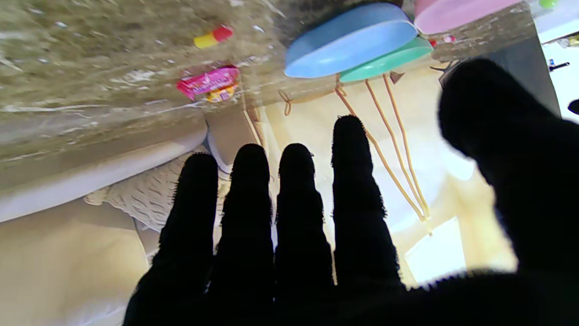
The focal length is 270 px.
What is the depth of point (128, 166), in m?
0.502
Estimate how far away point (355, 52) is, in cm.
32.4
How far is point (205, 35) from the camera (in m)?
0.195
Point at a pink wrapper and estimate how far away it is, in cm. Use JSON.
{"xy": [207, 82], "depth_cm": 28.6}
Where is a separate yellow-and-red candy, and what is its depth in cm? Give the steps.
Location: (213, 36)
Edges: (195, 45), (231, 29)
Size in pixels = √((231 − 195)² + (45 − 29)²) = 39 px
Real size ≈ 3.1 cm
Distance from the camera = focal length × real size / size in pixels = 270 × 3.1 / 39 = 21.5 cm
